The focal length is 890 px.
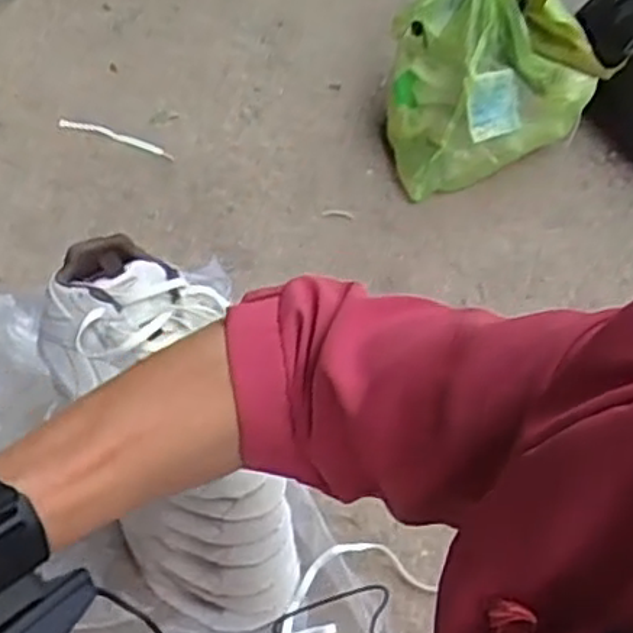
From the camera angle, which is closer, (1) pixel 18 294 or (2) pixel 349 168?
(1) pixel 18 294

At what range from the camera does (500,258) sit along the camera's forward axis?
112.1 cm

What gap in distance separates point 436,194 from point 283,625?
0.60 m

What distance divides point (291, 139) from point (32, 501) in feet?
3.07

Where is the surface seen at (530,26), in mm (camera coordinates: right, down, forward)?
(263, -355, 1096)

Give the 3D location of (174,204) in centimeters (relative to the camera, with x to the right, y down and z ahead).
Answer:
(-17.8, -14.0, 111.4)

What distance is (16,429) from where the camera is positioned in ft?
2.87

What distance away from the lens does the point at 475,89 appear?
44.05 inches

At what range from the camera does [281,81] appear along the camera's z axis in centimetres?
129.4

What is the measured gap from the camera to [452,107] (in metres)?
1.14

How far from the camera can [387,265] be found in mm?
1115

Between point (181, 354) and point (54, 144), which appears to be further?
point (54, 144)

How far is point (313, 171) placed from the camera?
118.6cm

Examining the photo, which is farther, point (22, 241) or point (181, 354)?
point (22, 241)

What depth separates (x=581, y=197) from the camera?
1207 mm

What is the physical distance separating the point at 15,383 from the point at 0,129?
418 mm

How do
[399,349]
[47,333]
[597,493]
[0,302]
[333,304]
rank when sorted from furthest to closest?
[0,302], [47,333], [333,304], [399,349], [597,493]

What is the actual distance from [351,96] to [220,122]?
8.11 inches

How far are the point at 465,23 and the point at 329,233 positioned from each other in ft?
1.02

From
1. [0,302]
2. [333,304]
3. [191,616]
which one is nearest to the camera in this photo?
[333,304]

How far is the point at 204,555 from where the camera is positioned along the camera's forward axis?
30.43 inches

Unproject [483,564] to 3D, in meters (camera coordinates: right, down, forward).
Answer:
(0.055, 0.082, 0.293)

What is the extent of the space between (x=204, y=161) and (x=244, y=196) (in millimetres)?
81
